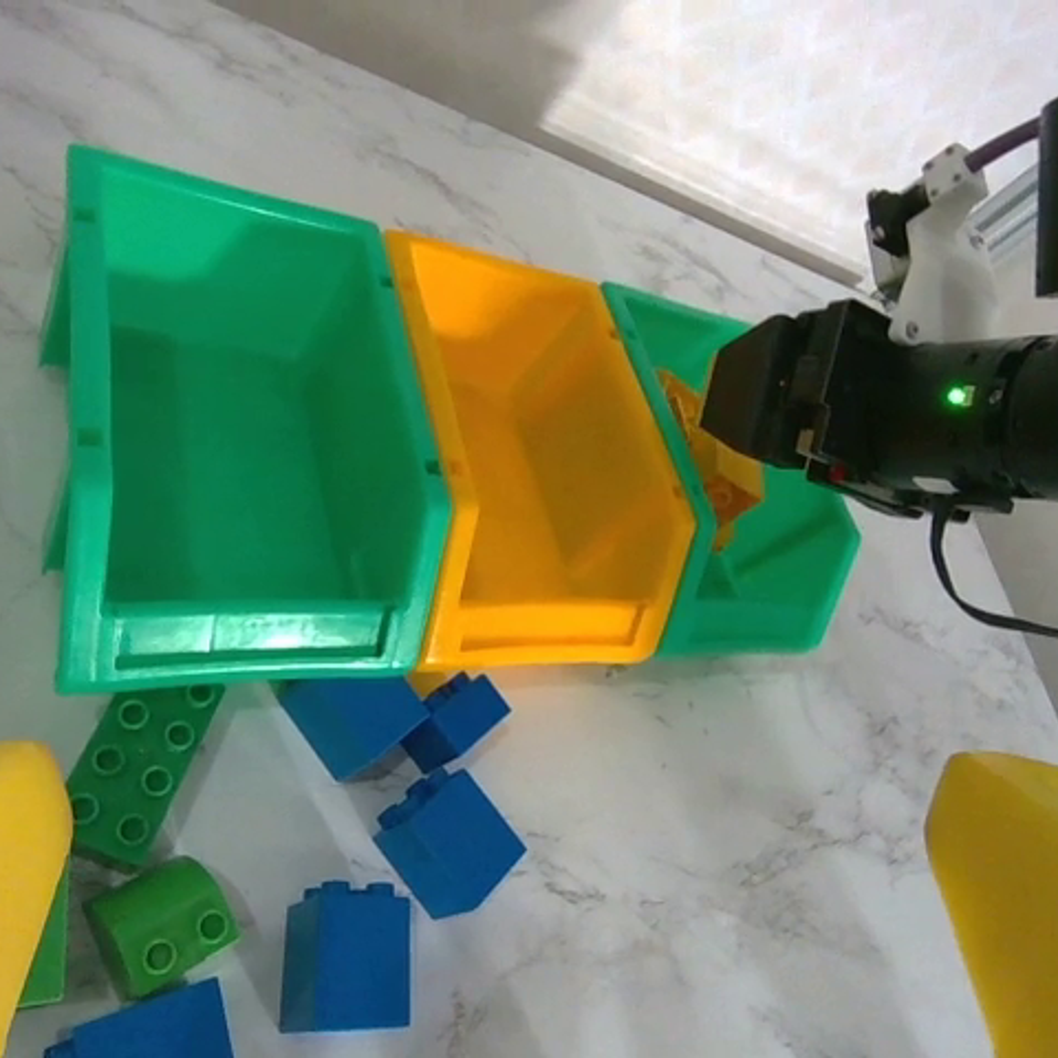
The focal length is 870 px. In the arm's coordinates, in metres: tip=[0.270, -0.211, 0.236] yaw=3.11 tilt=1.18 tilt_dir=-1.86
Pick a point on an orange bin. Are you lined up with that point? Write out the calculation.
Orange bin: pixel (547, 477)
Going straight down, the gripper lands at: (114, 964)
Error right in the picture ≈ 0.156 m
Error up in the picture ≈ 0.235 m
Picture right, in the arm's axes = (cos(yaw), sin(yaw)) = (cos(3.11), sin(3.11)) = (-1.000, 0.032)
Picture up, in the arm's axes = (-sin(yaw), cos(yaw)) = (-0.032, -1.000)
Move = error right × picture right + error up × picture up = 0.156 × (-1.000, 0.032) + 0.235 × (-0.032, -1.000) = (-0.164, -0.230) m
Target = tip + move = (0.270, -0.211) + (-0.164, -0.230) = (0.106, -0.441) m
Distance to move = √((-0.164)² + (-0.230)²) = 0.282 m
Lined up (within 0.02 m)? 0.282 ≥ 0.02, so no
